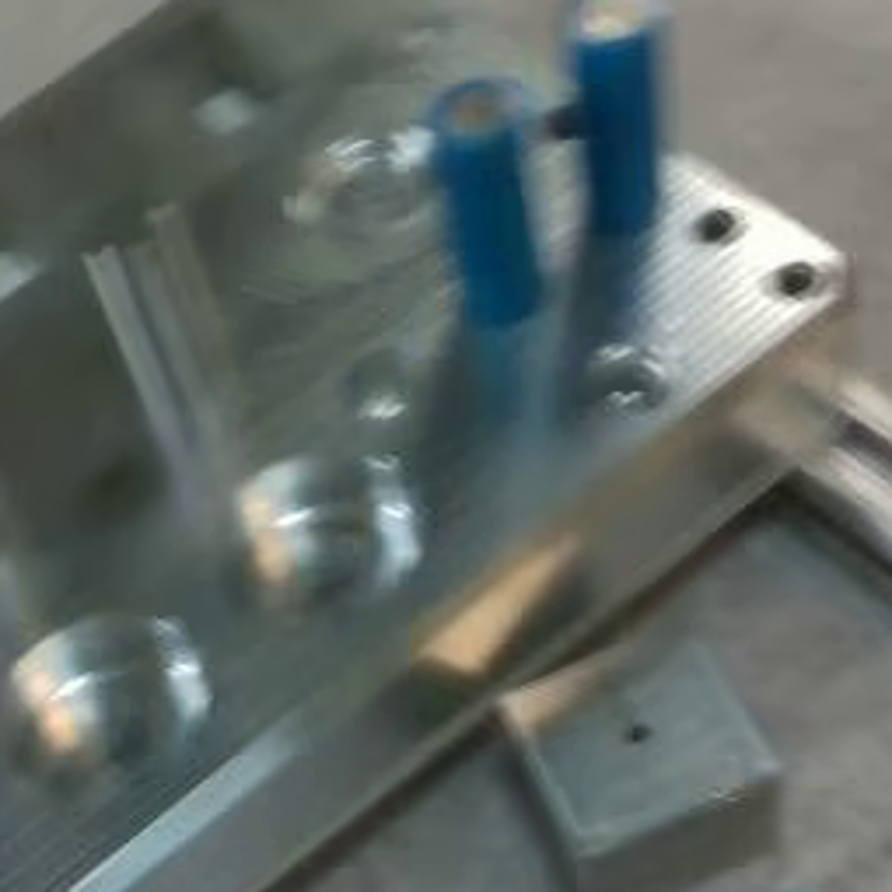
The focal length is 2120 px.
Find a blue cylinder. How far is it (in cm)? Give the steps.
Location: (477, 120)
Endpoints: (474, 83), (496, 324)
Size in the image = sqrt((496 - 474)**2 + (324 - 83)**2) = 242 px
Real size ~ 4.8 cm
Depth = focal length * real size / size in the image = 2120 * 4.8 / 242 = 42.0 cm
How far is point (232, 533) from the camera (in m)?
0.412
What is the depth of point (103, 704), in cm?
40.2
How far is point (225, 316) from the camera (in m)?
0.440
